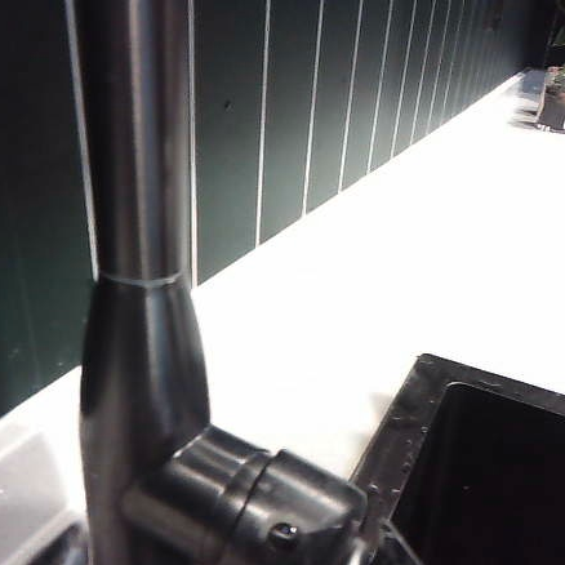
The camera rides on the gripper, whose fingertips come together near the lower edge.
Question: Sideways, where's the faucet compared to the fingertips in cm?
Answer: 1.8 to the left

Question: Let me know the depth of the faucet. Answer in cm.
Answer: 16.7

